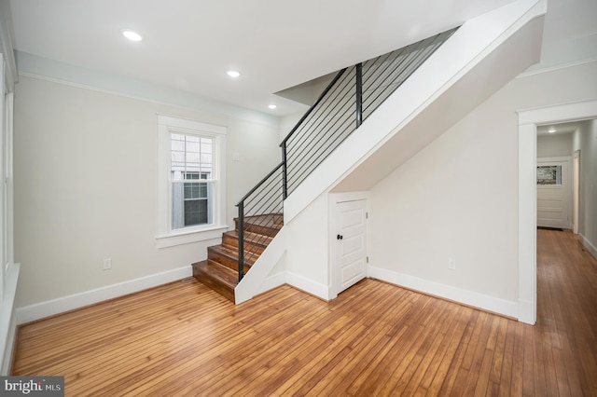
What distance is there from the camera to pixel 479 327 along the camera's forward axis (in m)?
2.44

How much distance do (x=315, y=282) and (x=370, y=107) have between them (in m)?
2.73

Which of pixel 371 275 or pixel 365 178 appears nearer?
pixel 365 178

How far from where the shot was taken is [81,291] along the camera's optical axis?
288cm

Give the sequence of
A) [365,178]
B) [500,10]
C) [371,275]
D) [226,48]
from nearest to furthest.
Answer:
[500,10] → [226,48] → [365,178] → [371,275]

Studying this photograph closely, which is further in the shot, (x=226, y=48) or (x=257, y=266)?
(x=257, y=266)

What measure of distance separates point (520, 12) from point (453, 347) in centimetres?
268

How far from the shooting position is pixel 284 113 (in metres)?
4.76

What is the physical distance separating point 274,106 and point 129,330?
370cm

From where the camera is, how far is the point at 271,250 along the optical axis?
3342 millimetres

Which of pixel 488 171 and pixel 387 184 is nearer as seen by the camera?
pixel 488 171

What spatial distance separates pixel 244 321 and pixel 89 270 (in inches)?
78.7

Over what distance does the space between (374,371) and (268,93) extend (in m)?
3.53

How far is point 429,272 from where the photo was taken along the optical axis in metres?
3.18

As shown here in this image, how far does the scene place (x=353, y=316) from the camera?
2686 mm

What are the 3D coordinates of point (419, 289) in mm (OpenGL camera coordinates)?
(1593, -1199, -3246)

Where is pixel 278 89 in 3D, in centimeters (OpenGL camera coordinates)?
(-28, 153, -347)

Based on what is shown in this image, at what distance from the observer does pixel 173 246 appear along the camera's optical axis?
362 cm

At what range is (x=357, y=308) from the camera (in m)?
2.87

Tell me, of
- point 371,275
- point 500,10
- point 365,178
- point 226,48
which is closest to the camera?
point 500,10

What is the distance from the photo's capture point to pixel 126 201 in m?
3.17

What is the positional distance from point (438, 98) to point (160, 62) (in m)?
2.86

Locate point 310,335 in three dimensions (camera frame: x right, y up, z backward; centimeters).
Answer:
(11, -131, -235)
